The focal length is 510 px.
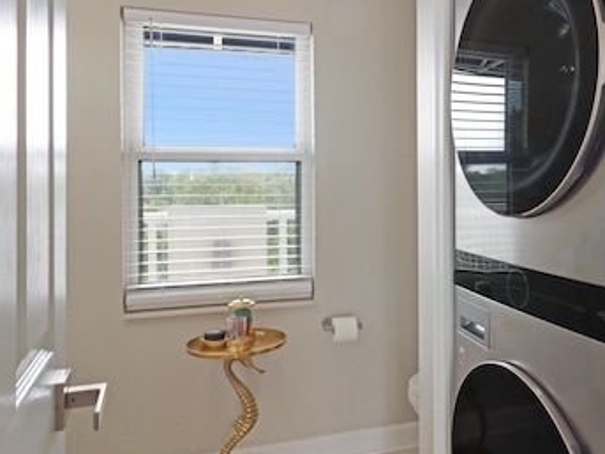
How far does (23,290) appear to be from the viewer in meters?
0.75

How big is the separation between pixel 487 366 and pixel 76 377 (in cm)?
188

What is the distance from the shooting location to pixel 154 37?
2.41 metres

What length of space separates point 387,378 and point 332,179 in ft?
3.52

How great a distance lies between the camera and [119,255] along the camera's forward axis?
93.3 inches

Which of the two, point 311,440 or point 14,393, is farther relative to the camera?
point 311,440

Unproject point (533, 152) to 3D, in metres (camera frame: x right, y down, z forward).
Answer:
(0.47, -0.15, 0.97)

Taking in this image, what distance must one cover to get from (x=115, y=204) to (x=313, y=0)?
4.35 ft

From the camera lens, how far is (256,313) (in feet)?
8.11

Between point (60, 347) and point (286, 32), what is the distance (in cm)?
190

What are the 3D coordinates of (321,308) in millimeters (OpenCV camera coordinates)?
(113, 405, 2523)

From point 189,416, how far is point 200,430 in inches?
3.3

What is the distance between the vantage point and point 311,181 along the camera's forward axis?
253 centimetres

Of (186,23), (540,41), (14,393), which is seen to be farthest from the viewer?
(186,23)

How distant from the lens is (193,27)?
242cm

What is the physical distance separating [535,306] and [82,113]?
6.71 feet

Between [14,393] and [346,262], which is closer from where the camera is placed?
[14,393]

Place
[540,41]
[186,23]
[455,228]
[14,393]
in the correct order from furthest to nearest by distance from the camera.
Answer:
1. [186,23]
2. [455,228]
3. [540,41]
4. [14,393]

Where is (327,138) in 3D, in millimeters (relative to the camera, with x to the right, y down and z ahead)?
(138, -435, 2509)

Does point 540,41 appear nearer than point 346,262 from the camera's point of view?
Yes

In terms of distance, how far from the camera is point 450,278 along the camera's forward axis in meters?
1.40

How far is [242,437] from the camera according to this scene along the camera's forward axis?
7.41 feet

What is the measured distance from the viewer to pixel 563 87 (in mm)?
883
